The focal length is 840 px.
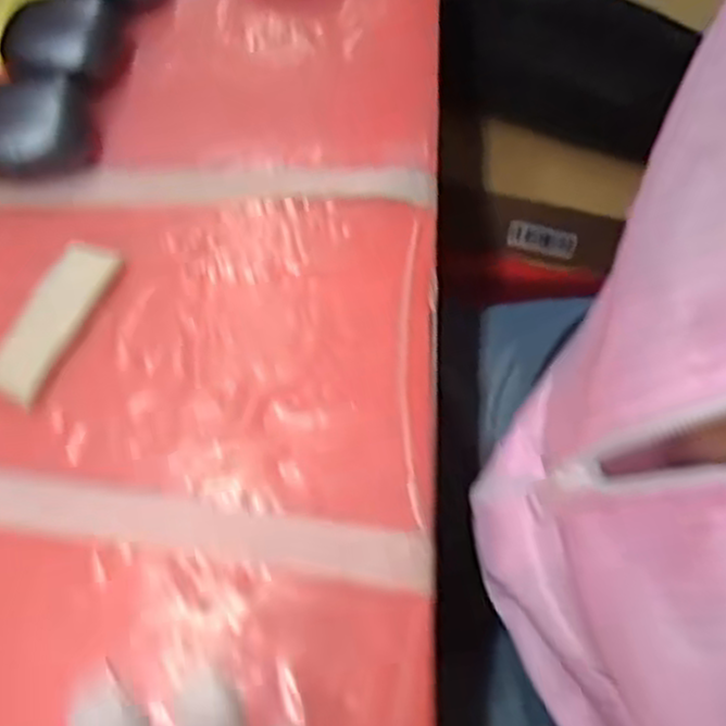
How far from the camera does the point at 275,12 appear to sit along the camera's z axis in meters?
0.419

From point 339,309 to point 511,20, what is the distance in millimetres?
386

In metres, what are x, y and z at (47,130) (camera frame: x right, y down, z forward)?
(-0.141, -0.103, 0.361)

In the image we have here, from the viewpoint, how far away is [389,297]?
34.3 cm

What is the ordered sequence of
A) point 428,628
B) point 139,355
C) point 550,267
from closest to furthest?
1. point 428,628
2. point 139,355
3. point 550,267

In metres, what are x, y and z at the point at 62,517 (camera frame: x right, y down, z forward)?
(-0.109, 0.056, 0.309)

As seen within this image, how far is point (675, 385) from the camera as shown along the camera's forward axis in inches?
8.37

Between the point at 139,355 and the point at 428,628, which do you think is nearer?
the point at 428,628

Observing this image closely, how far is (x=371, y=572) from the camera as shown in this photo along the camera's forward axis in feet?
1.002

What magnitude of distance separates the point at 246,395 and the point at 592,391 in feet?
0.472

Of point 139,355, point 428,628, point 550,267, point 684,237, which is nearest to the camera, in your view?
point 684,237

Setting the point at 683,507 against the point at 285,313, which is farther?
the point at 285,313

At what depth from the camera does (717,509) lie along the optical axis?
20.5 centimetres

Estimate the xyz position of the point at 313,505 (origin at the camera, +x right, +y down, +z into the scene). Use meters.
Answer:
(-0.018, 0.051, 0.314)

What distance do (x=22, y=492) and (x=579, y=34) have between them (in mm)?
511

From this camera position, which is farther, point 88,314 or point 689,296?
point 88,314

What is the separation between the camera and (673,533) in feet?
0.705

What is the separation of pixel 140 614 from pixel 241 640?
3.6 centimetres

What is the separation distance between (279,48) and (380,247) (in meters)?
0.136

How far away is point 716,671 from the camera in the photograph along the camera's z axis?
0.665ft

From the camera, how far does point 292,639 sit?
298 mm

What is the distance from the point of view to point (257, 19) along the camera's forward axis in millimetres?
417

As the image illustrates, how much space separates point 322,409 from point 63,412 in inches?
3.92
